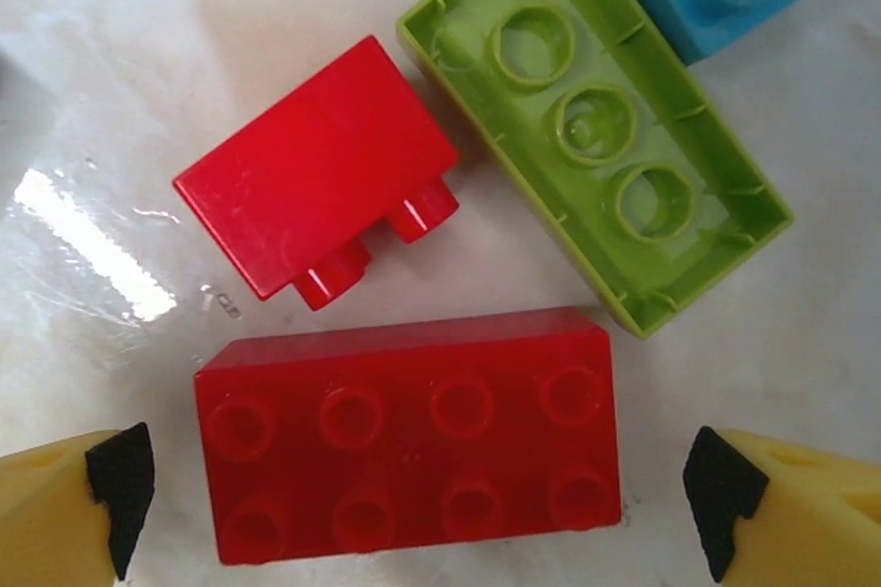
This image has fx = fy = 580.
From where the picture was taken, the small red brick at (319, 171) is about 71 millimeters away.
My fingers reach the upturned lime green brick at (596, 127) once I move 30 millimeters right, 48 millimeters up and 25 millimeters forward.
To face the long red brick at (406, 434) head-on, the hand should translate 2 millimeters left and 9 millimeters up.
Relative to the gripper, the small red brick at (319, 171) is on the left.
